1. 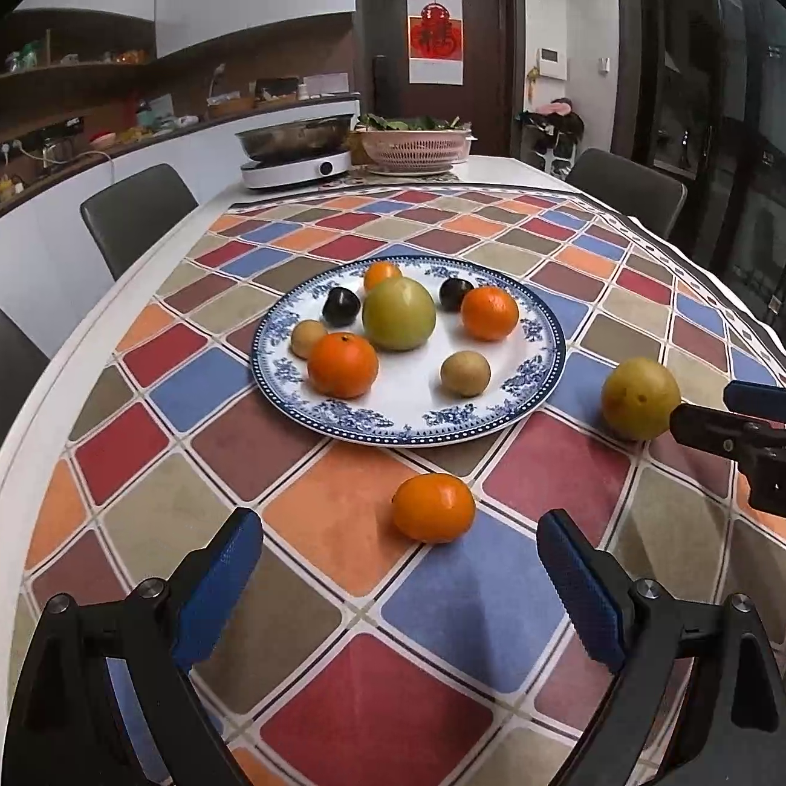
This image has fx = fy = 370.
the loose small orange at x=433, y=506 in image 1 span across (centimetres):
3.5
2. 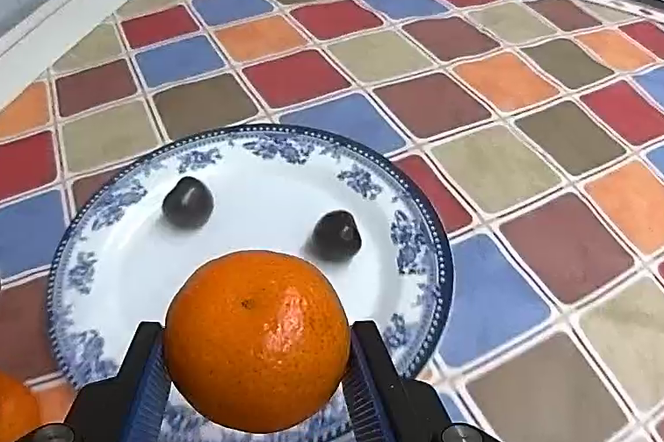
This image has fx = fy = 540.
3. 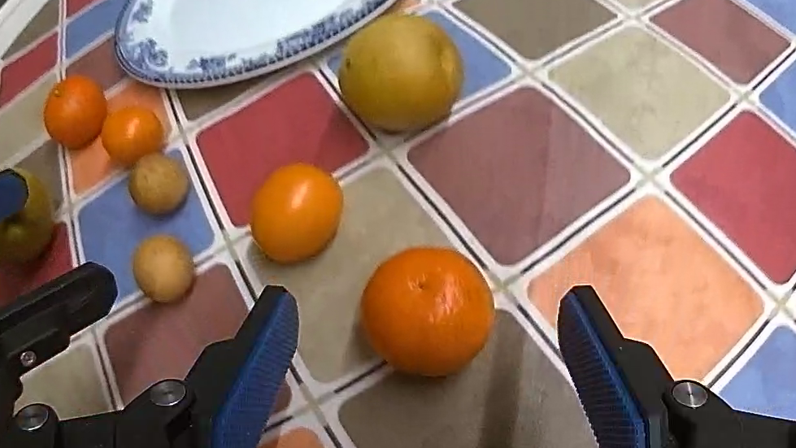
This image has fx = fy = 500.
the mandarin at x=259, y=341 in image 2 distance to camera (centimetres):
9.9
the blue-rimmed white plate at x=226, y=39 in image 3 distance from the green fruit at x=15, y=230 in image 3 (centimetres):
15.9
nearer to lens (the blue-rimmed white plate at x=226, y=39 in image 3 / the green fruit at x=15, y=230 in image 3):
green fruit
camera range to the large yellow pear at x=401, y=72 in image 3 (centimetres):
18.2
